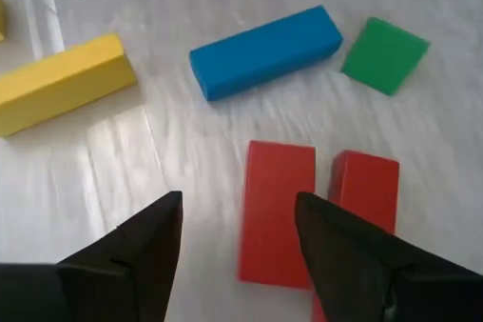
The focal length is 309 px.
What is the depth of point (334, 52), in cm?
16.1
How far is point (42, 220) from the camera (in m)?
0.144
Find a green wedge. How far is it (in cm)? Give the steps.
Position in the image: (383, 56)
Edges: (355, 42), (412, 71)
Size in pixels = √((412 − 355)² + (71 − 42)²) = 64 px
True size ≈ 3.1 cm
Distance = focal length × true size / size in pixels = 309 × 3.1 / 64 = 15.0 cm
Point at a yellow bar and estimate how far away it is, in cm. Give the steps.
Position in the image: (47, 82)
Edges: (35, 61), (57, 115)
Size in pixels = √((57 − 35)² + (115 − 61)²) = 58 px
True size ≈ 2.7 cm
Distance = focal length × true size / size in pixels = 309 × 2.7 / 58 = 14.4 cm
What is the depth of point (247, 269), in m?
0.124
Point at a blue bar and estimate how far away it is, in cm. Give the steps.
Position in the image: (264, 52)
Edges: (196, 78), (336, 26)
Size in pixels = √((336 − 196)² + (78 − 26)²) = 149 px
True size ≈ 7.7 cm
Distance = focal length × true size / size in pixels = 309 × 7.7 / 149 = 16.0 cm
